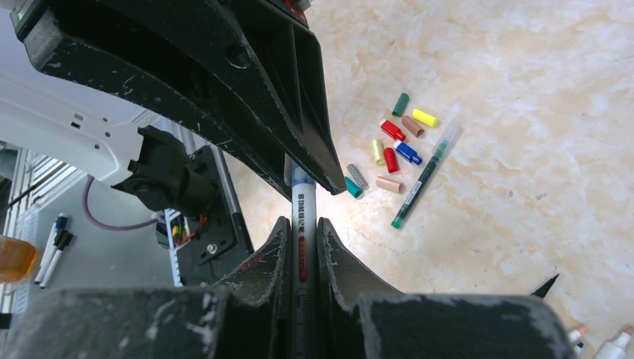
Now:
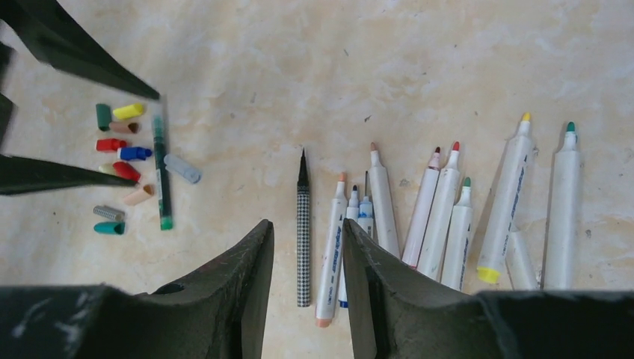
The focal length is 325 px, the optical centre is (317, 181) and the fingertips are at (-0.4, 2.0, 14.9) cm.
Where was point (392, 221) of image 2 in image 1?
out of view
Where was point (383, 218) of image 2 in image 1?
out of view
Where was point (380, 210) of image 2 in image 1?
out of view
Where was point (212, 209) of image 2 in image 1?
[439, 244]
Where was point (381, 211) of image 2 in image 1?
out of view
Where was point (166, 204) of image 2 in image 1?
[407, 209]
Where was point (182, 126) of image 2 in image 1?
[460, 164]
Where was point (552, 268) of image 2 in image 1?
out of view
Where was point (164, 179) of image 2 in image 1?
[418, 192]
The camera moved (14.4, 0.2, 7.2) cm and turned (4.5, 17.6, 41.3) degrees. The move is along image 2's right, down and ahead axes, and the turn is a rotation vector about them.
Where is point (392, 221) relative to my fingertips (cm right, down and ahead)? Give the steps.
Match in image 1: out of view, so can't triangulate
Depth ≈ 22.7 cm
Right of the camera = (x − centre x) × depth / focal length = (392 − 317) × 22.7 / 325 = 5.2 cm
Down from the camera = (y − centre y) × depth / focal length = (221 − 181) × 22.7 / 325 = 2.8 cm
Offset = (right, down, depth) − fingertips = (5.2, 2.8, 22.7) − (-0.4, 2.0, 14.9) = (5.6, 0.8, 7.8) cm
Would closing now pinch that exact spot? no
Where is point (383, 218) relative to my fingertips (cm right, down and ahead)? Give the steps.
Match in image 1: out of view, so can't triangulate
Depth ≈ 22.6 cm
Right of the camera = (x − centre x) × depth / focal length = (383 − 317) × 22.6 / 325 = 4.6 cm
Down from the camera = (y − centre y) × depth / focal length = (218 − 181) × 22.6 / 325 = 2.6 cm
Offset = (right, down, depth) − fingertips = (4.6, 2.6, 22.6) − (-0.4, 2.0, 14.9) = (5.0, 0.6, 7.7) cm
Would closing now pinch that exact spot? no
